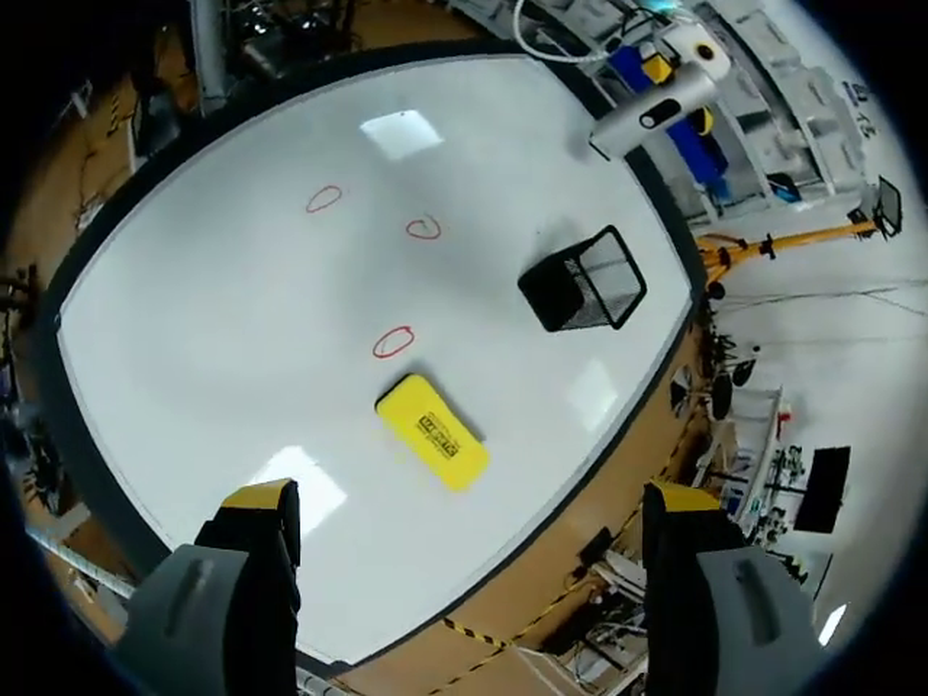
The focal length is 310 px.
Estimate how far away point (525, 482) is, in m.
0.319
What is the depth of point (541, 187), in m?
0.344
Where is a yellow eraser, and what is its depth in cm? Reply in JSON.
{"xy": [416, 413], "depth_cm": 24.7}
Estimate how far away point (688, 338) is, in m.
1.881
